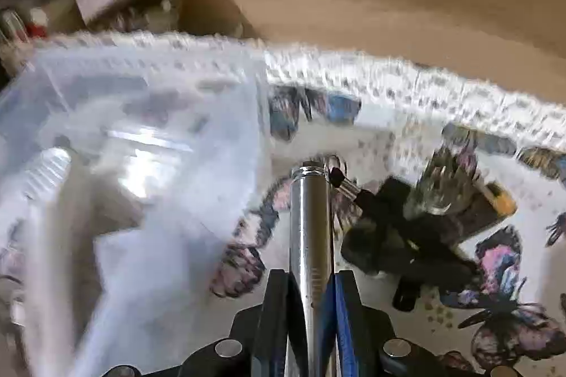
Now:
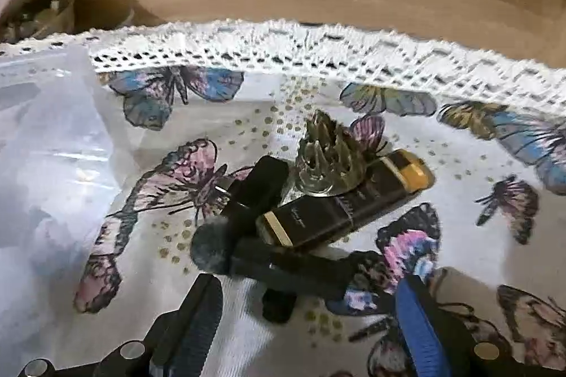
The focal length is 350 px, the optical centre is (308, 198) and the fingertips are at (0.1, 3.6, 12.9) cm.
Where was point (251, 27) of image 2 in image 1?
[371, 60]
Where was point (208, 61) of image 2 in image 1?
[329, 86]
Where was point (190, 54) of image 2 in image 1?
[312, 78]
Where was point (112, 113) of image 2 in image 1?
[266, 121]
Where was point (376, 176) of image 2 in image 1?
[478, 201]
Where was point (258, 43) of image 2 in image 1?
[375, 76]
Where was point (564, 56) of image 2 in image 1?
out of view
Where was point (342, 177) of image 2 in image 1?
[458, 199]
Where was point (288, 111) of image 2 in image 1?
[404, 140]
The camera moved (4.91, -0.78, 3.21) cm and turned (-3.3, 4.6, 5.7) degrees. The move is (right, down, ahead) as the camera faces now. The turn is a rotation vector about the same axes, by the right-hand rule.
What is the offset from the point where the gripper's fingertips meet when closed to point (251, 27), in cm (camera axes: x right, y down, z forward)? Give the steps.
In image 1: (371, 60)
Lens distortion: too large to triangulate
Estimated depth ≈ 18.9 cm
Right of the camera ≈ -3.3 cm
Down from the camera ≈ -10.2 cm
From the fingertips = (right, down, depth) - fingertips = (-3.3, -10.2, 18.9) - (0.1, 3.6, 12.9) = (-3.4, -13.8, 6.0) cm
Between the fingers? no
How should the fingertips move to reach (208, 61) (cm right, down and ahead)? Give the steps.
In image 1: (329, 86)
Lens distortion: too large to triangulate
Estimated depth ≈ 19.8 cm
Right of the camera ≈ -6.2 cm
Down from the camera ≈ -8.5 cm
From the fingertips = (right, down, depth) - fingertips = (-6.2, -8.5, 19.8) - (0.1, 3.6, 12.9) = (-6.3, -12.1, 6.9) cm
Between the fingers? no
